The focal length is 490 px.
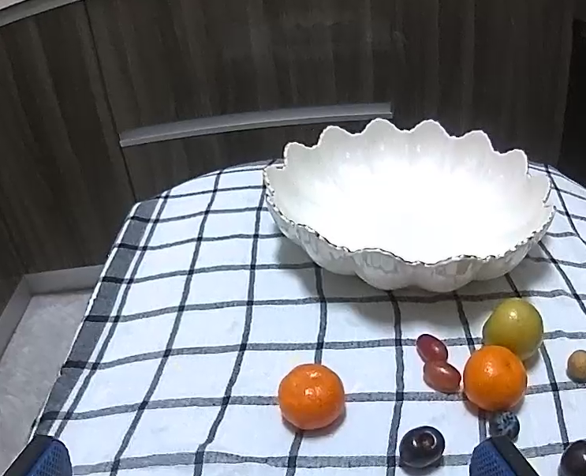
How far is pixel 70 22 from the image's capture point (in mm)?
832

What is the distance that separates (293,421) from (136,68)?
32.64 inches

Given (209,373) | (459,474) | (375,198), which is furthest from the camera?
(375,198)

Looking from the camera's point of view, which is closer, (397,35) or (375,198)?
(375,198)

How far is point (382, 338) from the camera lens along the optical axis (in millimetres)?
370

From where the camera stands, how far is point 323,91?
0.96 metres

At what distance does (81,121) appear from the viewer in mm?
954

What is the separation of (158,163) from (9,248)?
47.7cm

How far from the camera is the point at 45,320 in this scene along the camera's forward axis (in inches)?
44.25

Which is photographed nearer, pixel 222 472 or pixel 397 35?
pixel 222 472

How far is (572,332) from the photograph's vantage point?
1.138 ft

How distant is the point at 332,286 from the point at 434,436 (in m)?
0.19

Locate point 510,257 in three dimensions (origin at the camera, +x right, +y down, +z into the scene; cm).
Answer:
(17.2, 1.2, 35.6)

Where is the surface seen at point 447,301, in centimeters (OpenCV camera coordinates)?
(13.3, 5.2, 39.9)

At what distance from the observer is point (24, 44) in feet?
2.77

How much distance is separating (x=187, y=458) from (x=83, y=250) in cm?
97.6

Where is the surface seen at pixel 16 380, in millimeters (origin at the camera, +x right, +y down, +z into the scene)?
(-642, 314, 960)

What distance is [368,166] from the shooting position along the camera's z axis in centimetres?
55.7

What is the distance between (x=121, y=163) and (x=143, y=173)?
0.178 feet

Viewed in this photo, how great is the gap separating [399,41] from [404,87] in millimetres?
99

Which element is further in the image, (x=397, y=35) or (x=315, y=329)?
(x=397, y=35)

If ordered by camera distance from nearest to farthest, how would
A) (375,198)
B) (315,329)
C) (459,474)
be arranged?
(459,474)
(315,329)
(375,198)

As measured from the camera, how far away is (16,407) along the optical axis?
2.932ft
